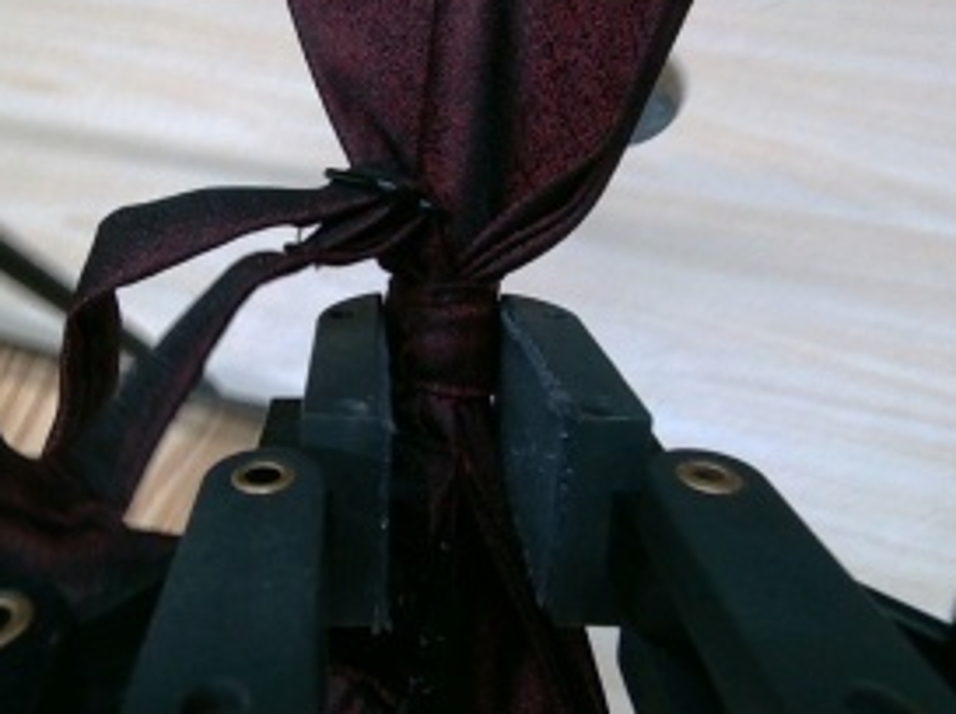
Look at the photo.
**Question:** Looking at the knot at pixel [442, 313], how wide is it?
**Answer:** approx. 0.5 inches

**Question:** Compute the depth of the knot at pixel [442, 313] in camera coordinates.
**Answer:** approx. 3.7 inches

